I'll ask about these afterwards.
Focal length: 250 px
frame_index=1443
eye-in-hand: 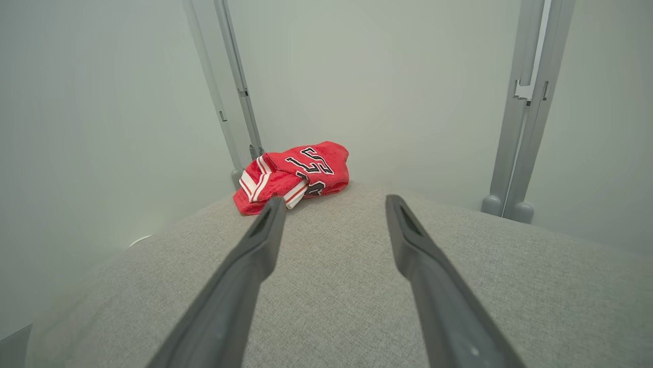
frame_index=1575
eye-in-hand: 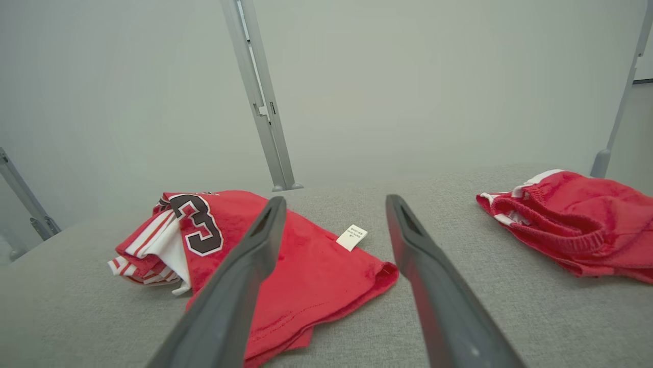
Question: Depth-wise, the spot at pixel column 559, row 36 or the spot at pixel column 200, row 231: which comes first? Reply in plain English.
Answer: The spot at pixel column 200, row 231 sits closer.

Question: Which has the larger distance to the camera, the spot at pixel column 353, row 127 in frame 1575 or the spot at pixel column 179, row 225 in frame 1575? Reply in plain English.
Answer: The spot at pixel column 353, row 127 in frame 1575 is more distant.

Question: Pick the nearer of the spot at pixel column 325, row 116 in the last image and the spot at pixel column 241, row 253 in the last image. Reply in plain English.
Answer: The spot at pixel column 241, row 253 in the last image is closest.

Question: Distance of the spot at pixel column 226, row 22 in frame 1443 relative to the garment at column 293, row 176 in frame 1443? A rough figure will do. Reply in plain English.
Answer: 93 centimeters or so.

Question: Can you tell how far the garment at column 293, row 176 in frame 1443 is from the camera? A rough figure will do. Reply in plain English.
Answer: Roughly 40 centimeters.

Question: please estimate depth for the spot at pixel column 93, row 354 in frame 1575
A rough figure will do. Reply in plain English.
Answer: The camera is 23 centimeters from the spot at pixel column 93, row 354 in frame 1575.

